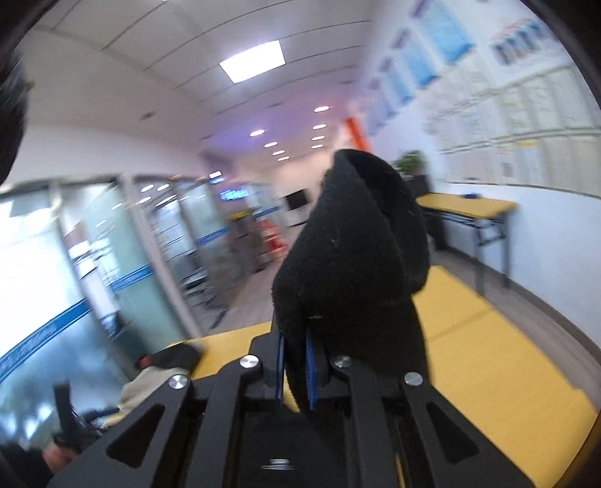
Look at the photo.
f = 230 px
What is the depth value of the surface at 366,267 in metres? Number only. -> 0.09
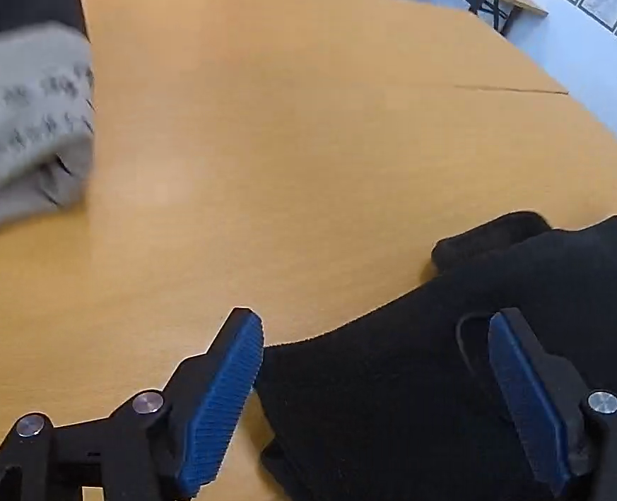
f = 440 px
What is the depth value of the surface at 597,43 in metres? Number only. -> 1.61
